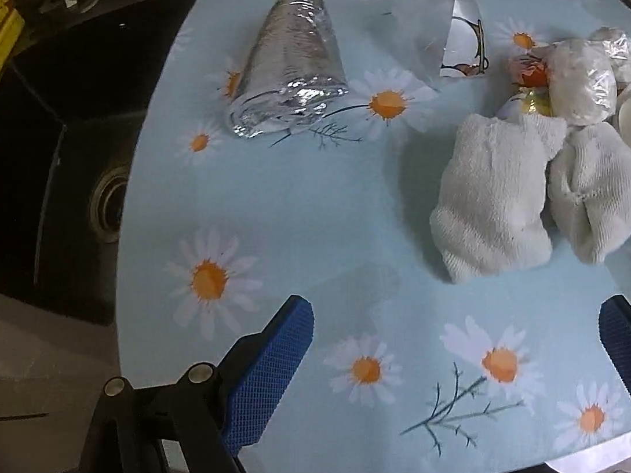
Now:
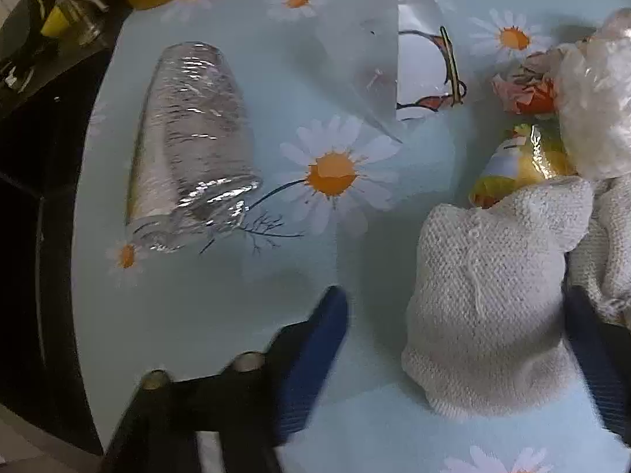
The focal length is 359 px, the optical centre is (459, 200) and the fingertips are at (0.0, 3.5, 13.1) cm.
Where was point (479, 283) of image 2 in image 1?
[495, 151]
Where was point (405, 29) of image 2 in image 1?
[456, 16]
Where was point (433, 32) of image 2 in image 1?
[473, 21]
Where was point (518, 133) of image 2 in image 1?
[521, 91]
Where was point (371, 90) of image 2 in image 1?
[425, 52]
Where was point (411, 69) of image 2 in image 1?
[456, 42]
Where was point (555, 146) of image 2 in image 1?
[545, 104]
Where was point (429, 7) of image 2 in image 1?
[472, 5]
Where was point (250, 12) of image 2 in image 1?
out of view
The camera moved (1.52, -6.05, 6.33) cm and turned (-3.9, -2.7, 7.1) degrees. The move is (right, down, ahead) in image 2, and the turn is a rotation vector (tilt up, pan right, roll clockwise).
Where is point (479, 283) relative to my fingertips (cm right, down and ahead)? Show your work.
Match in image 1: (495, 151)
Lens distortion: small
With the camera's turn undone = (495, 151) rotated by (3.9, 2.7, -7.1) degrees = (505, 120)
Disparity in y = 120 - 283 = -163 px
Pixels from centre = 120 - 200 = -80 px
Depth = (focal length * move down - pixels from centre * move ahead) / disparity = (359 * (-6.05) - (-80) * 6.33) / (-163) = (-2171.95 - (-506.4)) / (-163) = -1665.55 / (-163) = 10.2 cm
Right of the camera = (x - centre x) * depth / focal length = (479 - 459) * 10.2 / 359 = 0.6 cm
Down from the camera = (y - centre y) * depth / focal length = (283 - 200) * 10.2 / 359 = 2.4 cm
Offset = (right, down, depth) - fingertips = (0.6, 2.4, 10.2) - (0.0, 3.5, 13.1) = (0.6, -1.1, -2.9) cm
Is that point where the fingertips would close? maybe
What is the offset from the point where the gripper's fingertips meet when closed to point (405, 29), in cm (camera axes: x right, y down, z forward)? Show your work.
Match in image 1: (456, 16)
Lens distortion: too large to triangulate
Estimated depth ~ 13.9 cm
Right of the camera ~ -2.3 cm
Down from the camera ~ -7.3 cm
Offset = (right, down, depth) - fingertips = (-2.3, -7.3, 13.9) - (0.0, 3.5, 13.1) = (-2.3, -10.8, 0.8) cm
Is that point where the fingertips would close? no
